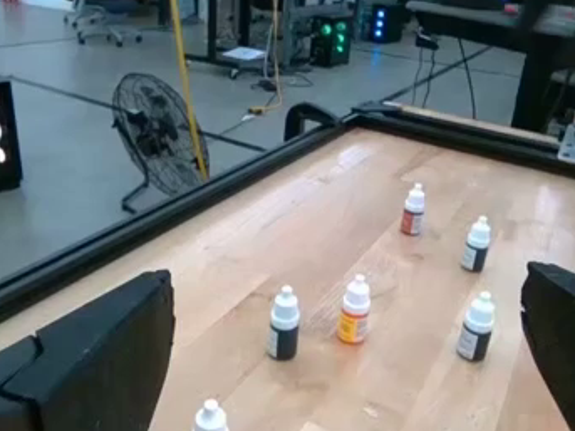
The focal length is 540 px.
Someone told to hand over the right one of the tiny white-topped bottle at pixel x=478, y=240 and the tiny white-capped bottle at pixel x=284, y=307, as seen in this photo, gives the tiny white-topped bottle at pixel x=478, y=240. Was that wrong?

no

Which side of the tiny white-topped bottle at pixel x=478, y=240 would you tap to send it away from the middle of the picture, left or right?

left

